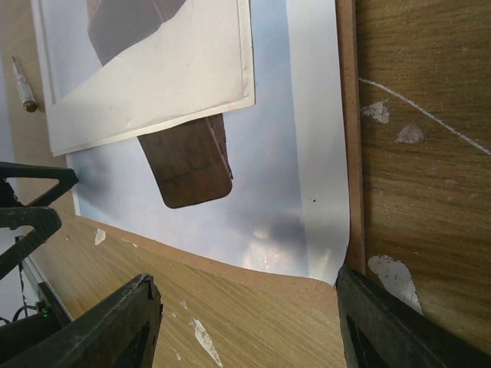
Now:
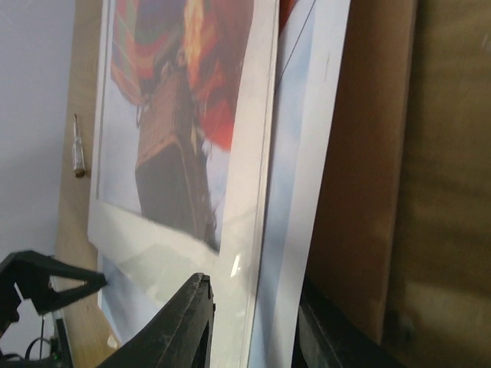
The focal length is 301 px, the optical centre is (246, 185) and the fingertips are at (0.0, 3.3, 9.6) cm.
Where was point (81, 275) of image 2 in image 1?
[48, 174]
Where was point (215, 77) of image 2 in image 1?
out of view
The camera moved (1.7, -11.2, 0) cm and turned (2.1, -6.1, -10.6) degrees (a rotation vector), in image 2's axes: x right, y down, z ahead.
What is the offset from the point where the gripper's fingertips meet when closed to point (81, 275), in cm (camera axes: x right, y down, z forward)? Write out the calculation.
Same point in image 1: (48, 174)
Lens distortion: small
Without the rotation = (48, 174) rotated by (-2.1, 6.1, 10.6) degrees = (95, 154)
Disparity in y = 154 - 275 = -121 px
Pixels from centre = 154 - 185 = -31 px
Depth = (focal length * move down - pixels from centre * move ahead) / disparity = (301 * (-11.2) - (-31) * 0) / (-121) = (-3371.2 - 0) / (-121) = -3371.2 / (-121) = 27.9 cm
Right of the camera: about -15.5 cm
Down from the camera: about 8.5 cm
Offset = (right, down, depth) - fingertips = (-15.5, 8.5, 27.9) - (0.0, 3.3, 9.6) = (-15.5, 5.2, 18.3) cm
Between the fingers? no
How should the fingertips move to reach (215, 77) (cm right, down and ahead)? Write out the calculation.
Same point in image 1: out of view, so can't triangulate
Depth: about 15.1 cm
Right of the camera = (x - centre x) * depth / focal length = (215 - 246) * 15.1 / 301 = -1.6 cm
Down from the camera = (y - centre y) * depth / focal length = (77 - 185) * 15.1 / 301 = -5.4 cm
Offset = (right, down, depth) - fingertips = (-1.6, -5.4, 15.1) - (0.0, 3.3, 9.6) = (-1.6, -8.7, 5.5) cm
Between the fingers? no
